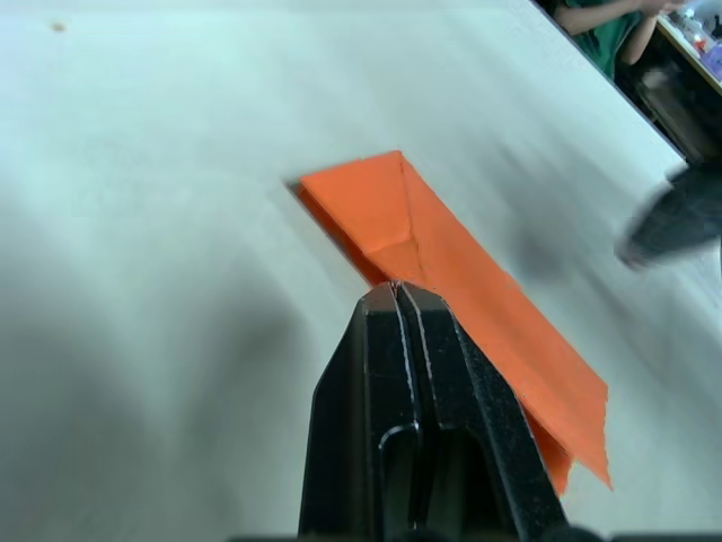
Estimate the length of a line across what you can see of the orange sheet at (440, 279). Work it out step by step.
Real size ≈ 14.1 cm
Edge pixels: (340, 167), (607, 466)
Size in pixels = √((607 - 340)² + (466 - 167)²) = 401 px
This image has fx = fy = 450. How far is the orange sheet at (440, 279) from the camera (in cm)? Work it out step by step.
Distance = focal length · real size / size in pixels = 450 · 14.1 / 401 = 15.8 cm
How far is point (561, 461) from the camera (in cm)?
14.3
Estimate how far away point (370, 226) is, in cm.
15.3
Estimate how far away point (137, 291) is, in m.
0.103
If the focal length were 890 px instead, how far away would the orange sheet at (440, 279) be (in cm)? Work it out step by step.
Distance = focal length · real size / size in pixels = 890 · 14.1 / 401 = 31.3 cm
